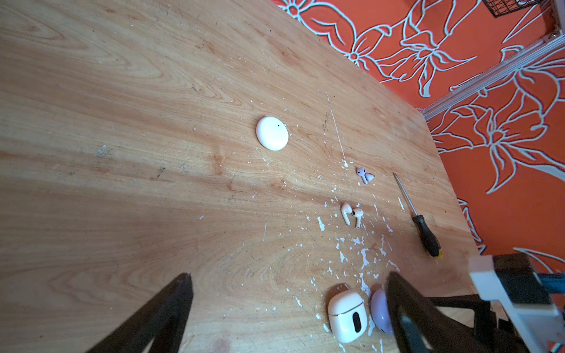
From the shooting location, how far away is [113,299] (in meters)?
0.151

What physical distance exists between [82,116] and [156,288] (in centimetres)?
16.2

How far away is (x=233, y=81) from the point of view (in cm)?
30.4

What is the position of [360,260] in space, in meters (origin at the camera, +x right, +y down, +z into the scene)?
(0.116, 0.133, 0.311)

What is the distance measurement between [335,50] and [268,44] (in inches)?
10.22

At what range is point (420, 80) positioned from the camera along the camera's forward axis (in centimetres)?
72.1

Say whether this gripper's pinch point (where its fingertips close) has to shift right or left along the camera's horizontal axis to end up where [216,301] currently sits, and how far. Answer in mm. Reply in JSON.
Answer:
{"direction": "left", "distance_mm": 67}

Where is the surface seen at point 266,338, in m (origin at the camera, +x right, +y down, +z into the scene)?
(-0.021, 0.158, 0.199)

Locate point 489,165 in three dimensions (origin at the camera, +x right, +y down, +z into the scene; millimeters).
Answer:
(686, -13, 671)

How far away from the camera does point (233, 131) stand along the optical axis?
0.271 m

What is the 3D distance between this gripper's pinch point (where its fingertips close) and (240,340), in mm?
142

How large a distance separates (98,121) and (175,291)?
0.194 metres

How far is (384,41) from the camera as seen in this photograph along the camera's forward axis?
23.42 inches

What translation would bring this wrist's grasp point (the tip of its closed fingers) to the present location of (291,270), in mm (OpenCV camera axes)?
(6, 64, 147)

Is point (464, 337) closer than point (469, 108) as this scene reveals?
Yes

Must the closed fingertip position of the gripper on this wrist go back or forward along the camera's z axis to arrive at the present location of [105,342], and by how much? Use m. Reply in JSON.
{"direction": "back", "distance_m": 0.035}

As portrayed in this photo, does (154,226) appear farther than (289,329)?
No

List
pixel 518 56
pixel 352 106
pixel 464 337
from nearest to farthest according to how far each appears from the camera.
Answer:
pixel 464 337 < pixel 352 106 < pixel 518 56

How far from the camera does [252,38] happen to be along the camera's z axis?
373mm

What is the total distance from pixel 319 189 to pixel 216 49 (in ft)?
0.860

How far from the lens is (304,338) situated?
0.716 ft

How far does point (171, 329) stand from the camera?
0.082 meters

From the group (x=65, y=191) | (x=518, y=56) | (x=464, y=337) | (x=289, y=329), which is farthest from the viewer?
(x=518, y=56)

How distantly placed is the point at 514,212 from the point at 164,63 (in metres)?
0.955

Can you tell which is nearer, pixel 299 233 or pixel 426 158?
pixel 299 233

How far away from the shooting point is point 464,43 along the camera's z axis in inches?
24.05

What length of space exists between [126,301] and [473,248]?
2.620 feet
